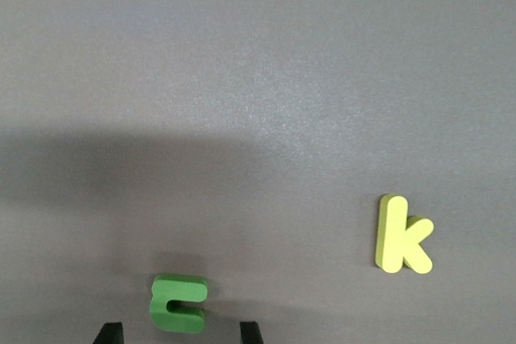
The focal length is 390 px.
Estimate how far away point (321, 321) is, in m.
0.176
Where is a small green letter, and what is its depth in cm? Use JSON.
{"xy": [171, 287], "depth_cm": 16.6}
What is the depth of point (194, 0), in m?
0.156
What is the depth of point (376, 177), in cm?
16.7
